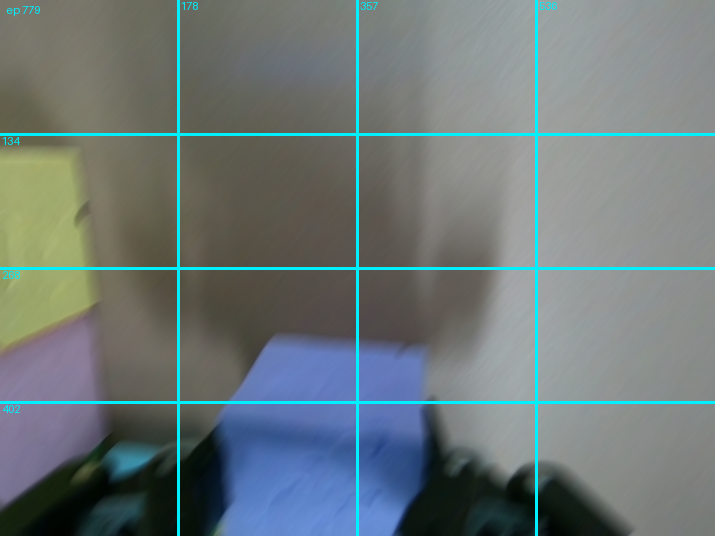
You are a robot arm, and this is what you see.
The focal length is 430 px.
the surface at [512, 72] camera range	140 mm
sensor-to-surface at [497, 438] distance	174 mm
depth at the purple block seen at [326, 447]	117 mm
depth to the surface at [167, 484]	102 mm
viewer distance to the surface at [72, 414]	173 mm
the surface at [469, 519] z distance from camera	88 mm
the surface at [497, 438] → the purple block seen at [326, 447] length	88 mm
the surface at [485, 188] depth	150 mm
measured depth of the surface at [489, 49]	139 mm
